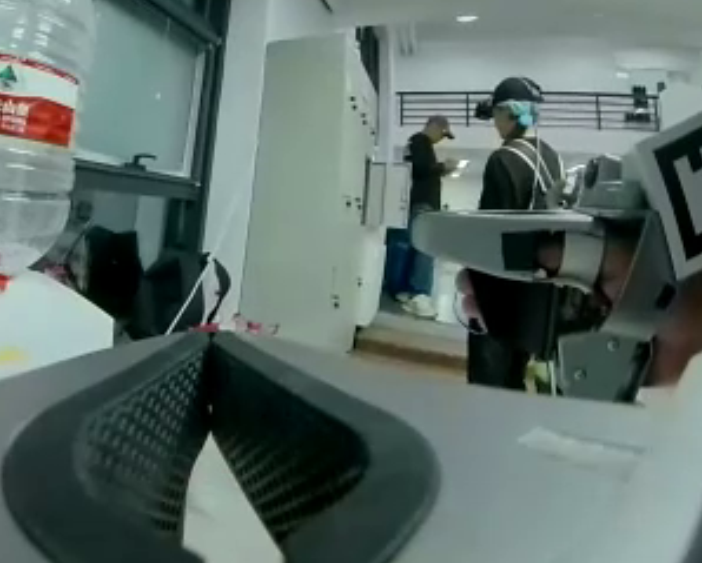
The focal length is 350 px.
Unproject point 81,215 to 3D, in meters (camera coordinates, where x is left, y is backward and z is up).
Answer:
(1.038, -1.116, 0.207)

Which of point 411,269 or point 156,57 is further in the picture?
point 411,269

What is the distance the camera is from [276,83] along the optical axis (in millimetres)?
1441

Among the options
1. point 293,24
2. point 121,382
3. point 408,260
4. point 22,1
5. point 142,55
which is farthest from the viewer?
point 408,260

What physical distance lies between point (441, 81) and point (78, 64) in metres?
6.85

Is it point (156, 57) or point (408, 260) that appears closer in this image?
point (156, 57)

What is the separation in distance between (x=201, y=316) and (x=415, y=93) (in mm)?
6134

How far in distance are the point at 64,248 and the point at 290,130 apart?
1.09 meters

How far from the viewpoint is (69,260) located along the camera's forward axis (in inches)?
44.41

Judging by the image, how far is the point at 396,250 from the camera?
3.12m

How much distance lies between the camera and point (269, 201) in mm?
1525

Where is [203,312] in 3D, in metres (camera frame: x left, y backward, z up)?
(0.536, -1.301, -0.137)

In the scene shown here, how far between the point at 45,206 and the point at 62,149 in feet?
0.25

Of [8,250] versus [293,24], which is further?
[293,24]

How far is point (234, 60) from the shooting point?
4.717 ft

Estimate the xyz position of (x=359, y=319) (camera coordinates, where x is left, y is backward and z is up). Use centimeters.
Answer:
(-5.2, -233.9, -22.9)

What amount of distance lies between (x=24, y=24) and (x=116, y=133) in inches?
39.78

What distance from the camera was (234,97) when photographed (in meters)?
1.47

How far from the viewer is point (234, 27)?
1412 mm

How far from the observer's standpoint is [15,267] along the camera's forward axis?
12.25 inches

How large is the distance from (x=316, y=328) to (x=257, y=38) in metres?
1.38

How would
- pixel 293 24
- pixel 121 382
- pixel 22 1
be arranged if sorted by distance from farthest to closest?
1. pixel 293 24
2. pixel 22 1
3. pixel 121 382

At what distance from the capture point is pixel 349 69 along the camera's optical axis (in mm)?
1437
